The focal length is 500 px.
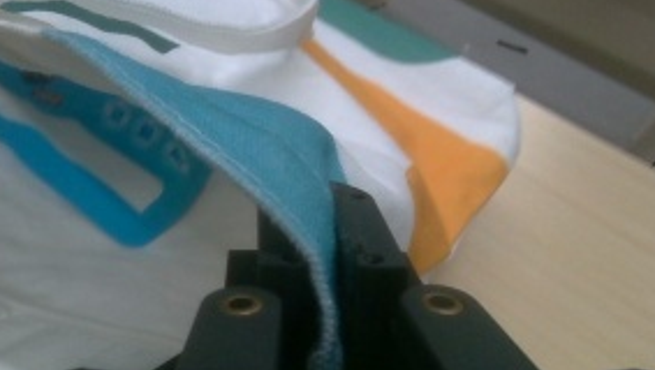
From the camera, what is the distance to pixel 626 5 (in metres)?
1.452

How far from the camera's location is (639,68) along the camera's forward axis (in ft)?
4.938

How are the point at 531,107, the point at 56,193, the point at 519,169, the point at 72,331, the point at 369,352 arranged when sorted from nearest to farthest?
1. the point at 369,352
2. the point at 72,331
3. the point at 56,193
4. the point at 519,169
5. the point at 531,107

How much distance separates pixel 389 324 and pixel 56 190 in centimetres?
20.3

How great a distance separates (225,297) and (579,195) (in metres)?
0.401

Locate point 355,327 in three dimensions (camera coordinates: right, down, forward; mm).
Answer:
(4, 21, 76)

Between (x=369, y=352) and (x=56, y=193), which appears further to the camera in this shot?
(x=56, y=193)

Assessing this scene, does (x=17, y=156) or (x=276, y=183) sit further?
(x=17, y=156)

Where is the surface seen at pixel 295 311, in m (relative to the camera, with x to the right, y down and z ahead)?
(-0.005, 0.020, 0.078)

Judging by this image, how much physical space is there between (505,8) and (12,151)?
163.3 cm

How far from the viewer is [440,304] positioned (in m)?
0.073

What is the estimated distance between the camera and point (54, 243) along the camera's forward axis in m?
0.204

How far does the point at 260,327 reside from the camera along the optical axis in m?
0.064

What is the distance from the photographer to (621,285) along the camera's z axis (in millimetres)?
350

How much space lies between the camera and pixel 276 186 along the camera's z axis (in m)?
0.086

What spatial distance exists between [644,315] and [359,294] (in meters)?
0.329

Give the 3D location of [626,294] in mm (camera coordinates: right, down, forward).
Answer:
(188, 70, 345)

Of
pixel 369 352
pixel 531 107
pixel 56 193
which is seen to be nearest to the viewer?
pixel 369 352

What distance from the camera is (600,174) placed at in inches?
17.65

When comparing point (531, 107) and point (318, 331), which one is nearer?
point (318, 331)

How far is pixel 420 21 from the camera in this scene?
2.340 metres

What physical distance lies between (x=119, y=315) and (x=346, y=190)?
0.433 ft

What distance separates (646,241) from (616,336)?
4.44 inches
